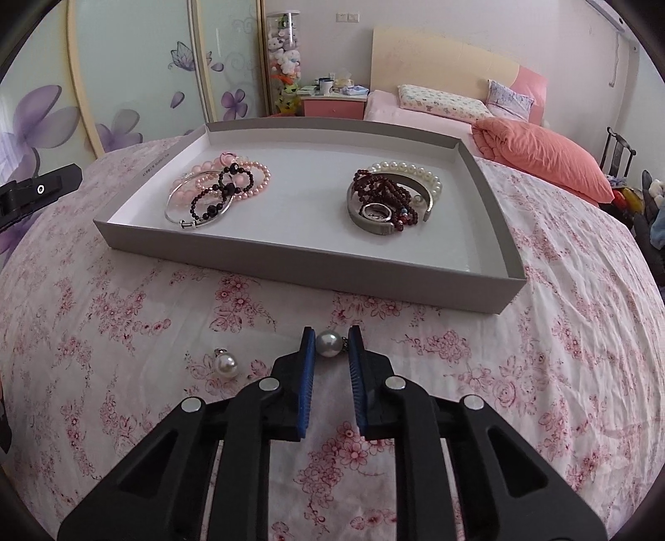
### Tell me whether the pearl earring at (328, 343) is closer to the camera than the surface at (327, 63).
Yes

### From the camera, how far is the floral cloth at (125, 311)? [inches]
5.3 in

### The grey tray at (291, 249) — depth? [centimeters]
12.1 cm

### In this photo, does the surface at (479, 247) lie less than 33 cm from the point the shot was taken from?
Yes

